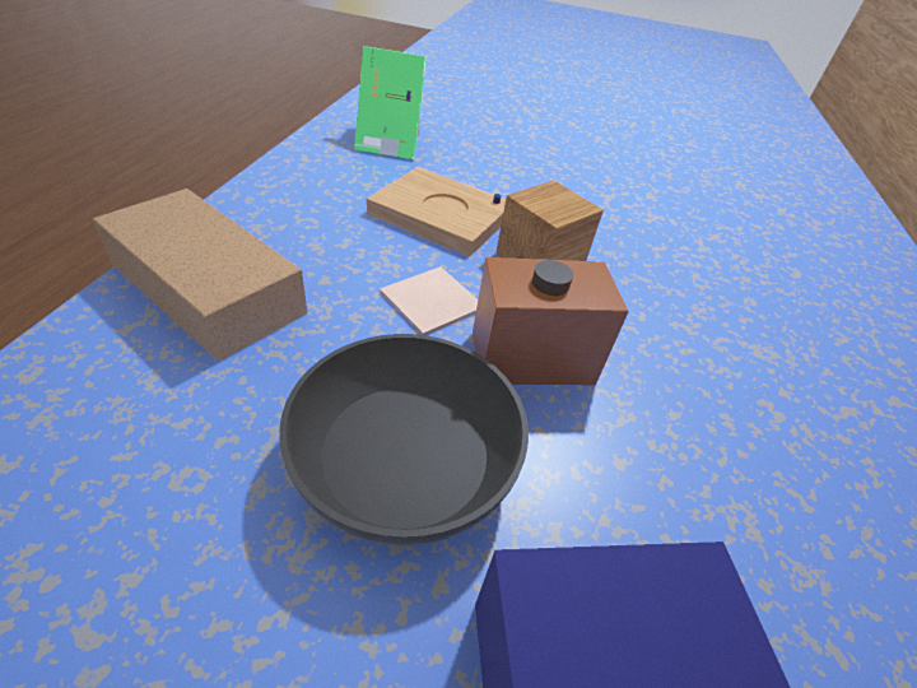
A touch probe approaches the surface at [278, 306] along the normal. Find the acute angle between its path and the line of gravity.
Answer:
About 90°
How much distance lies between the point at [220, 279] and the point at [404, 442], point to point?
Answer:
About 15.3 centimetres
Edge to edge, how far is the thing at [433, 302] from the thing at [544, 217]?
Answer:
About 5.6 centimetres
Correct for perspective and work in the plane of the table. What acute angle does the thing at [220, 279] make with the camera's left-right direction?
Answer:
About 40°
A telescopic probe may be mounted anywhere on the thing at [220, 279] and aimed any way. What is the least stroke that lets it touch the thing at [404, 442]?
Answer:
About 6.9 centimetres
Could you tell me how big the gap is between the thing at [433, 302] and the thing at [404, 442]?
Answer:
About 4.4 centimetres
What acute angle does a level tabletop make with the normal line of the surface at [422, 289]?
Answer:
About 90°
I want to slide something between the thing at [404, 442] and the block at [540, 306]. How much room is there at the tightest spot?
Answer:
About 1.1 centimetres
